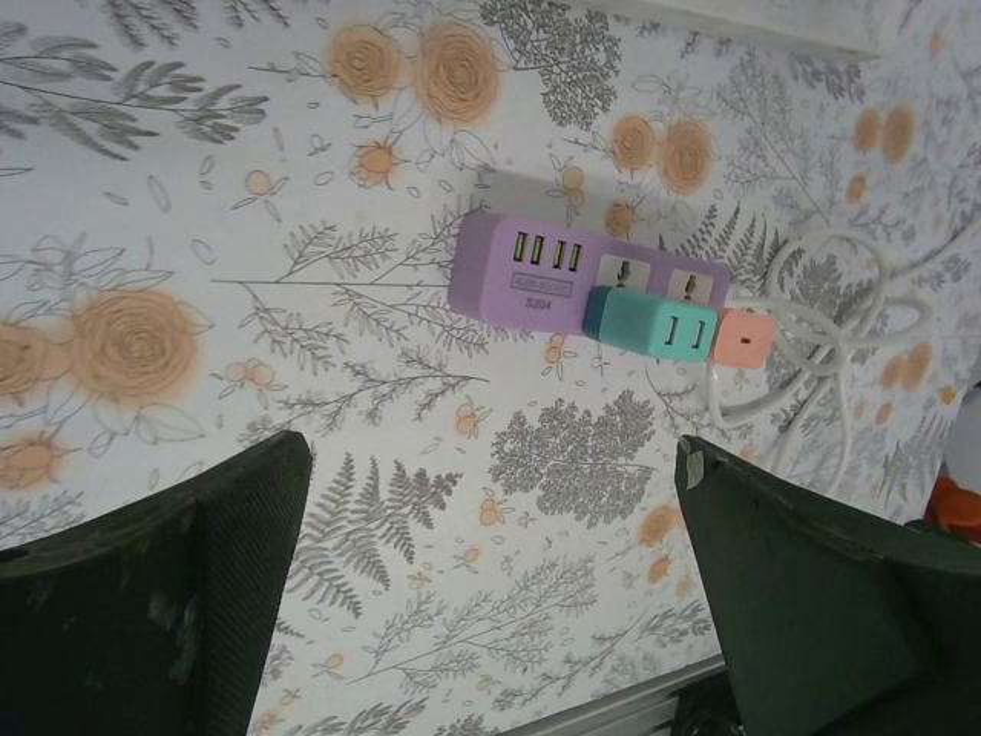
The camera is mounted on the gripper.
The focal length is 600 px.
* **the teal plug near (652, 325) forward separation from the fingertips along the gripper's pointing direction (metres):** 0.097
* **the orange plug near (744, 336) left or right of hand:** right
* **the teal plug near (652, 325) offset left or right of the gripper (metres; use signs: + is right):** 0.068
